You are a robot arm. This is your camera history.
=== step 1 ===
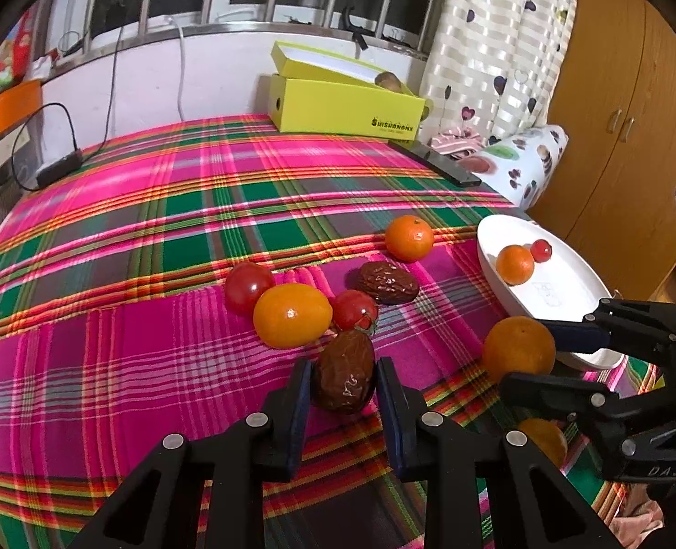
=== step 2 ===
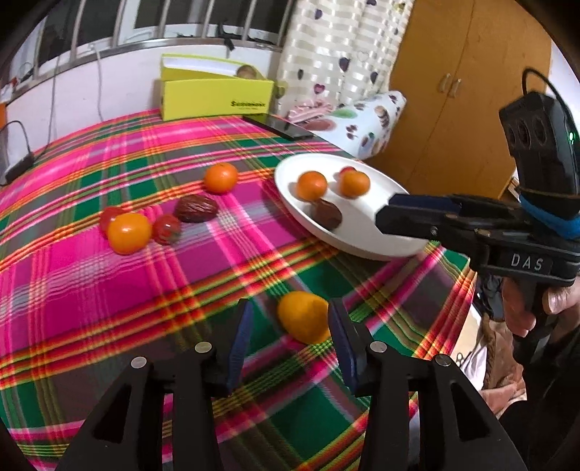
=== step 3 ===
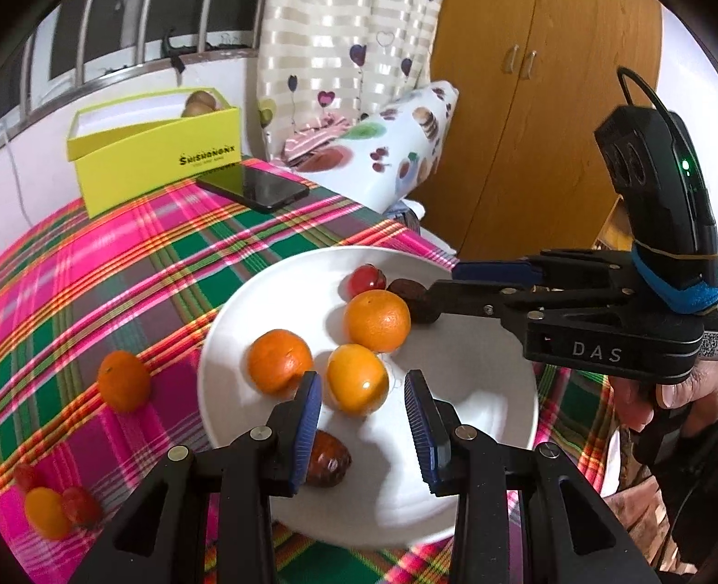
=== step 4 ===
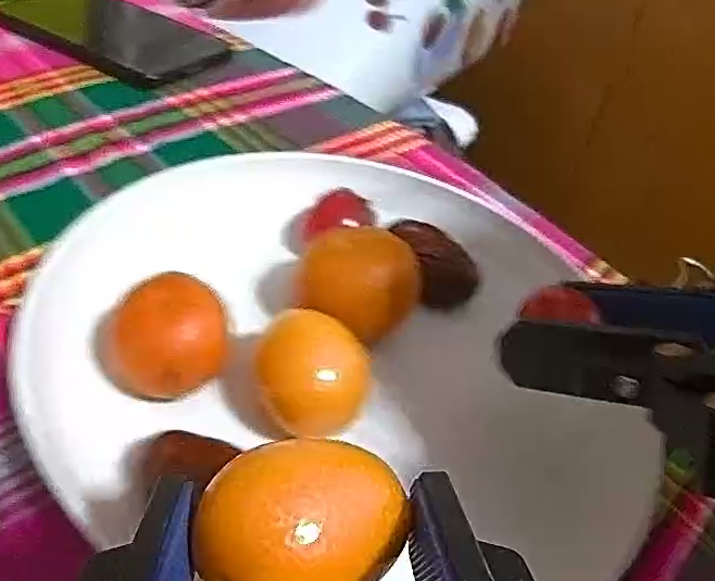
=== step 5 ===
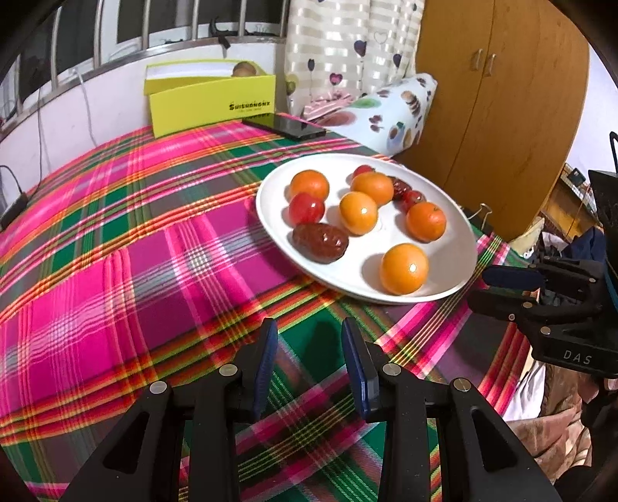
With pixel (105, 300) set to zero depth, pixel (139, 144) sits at 20.8 centimeters.
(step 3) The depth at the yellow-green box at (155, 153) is 29.1 centimeters.
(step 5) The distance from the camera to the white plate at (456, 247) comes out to 18.3 centimeters.
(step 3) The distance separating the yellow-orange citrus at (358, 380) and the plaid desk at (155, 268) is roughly 20.8 centimeters.
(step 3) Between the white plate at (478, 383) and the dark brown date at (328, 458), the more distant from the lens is the white plate.
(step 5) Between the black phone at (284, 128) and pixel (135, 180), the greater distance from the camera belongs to the black phone at (284, 128).
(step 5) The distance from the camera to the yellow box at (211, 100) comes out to 36.2 centimeters.
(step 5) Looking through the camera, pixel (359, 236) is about 19.1 centimeters away.
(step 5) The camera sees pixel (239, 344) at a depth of 12.8 centimeters.
